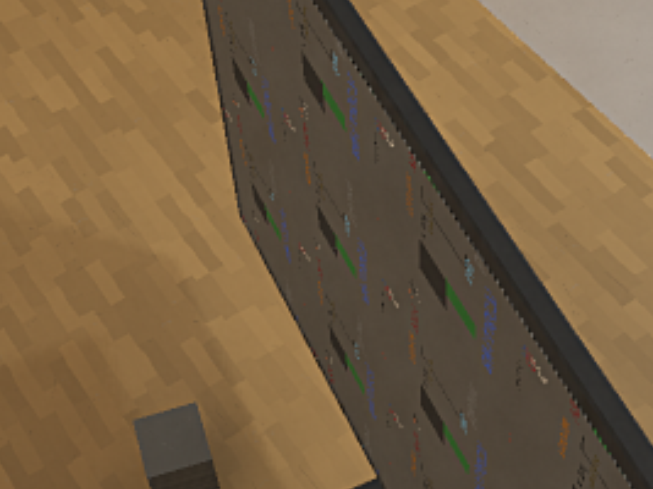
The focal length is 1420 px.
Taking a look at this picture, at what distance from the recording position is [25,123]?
976 millimetres

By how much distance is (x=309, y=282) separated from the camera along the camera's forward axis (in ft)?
2.275

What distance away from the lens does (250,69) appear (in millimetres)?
630

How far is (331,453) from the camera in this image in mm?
822
